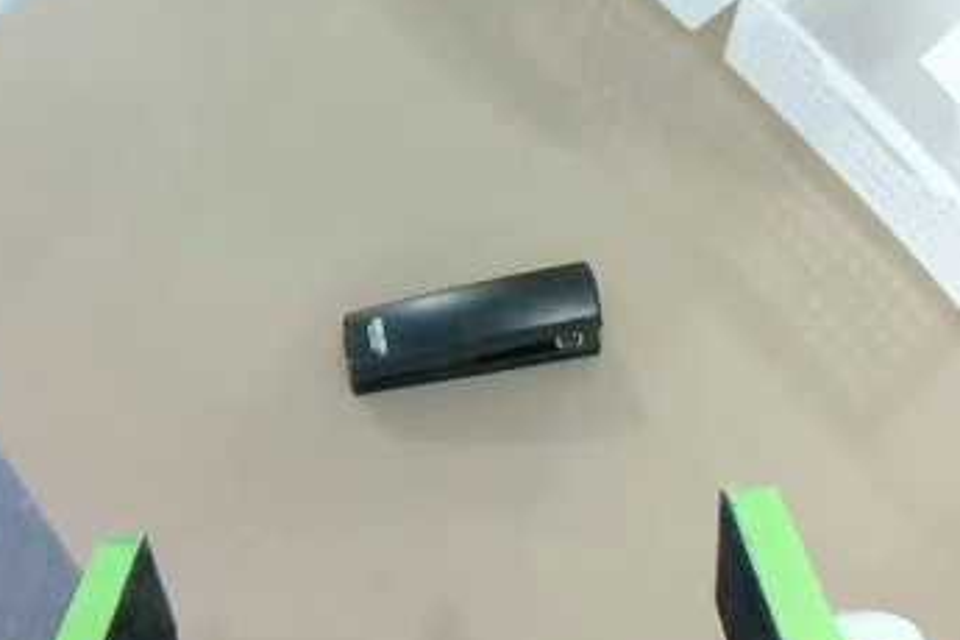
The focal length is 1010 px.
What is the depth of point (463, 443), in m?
0.460
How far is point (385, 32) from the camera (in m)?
0.544
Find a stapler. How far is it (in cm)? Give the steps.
Pixel: (471, 329)
Edges: (346, 350), (598, 307)
Size in the image = √((598 - 346)² + (350 - 307)²) = 256 px
Actual size ≈ 11.2 cm
Distance from the camera = focal length × actual size / size in the image = 1010 × 11.2 / 256 = 44.2 cm
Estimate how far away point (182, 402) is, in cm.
47.1
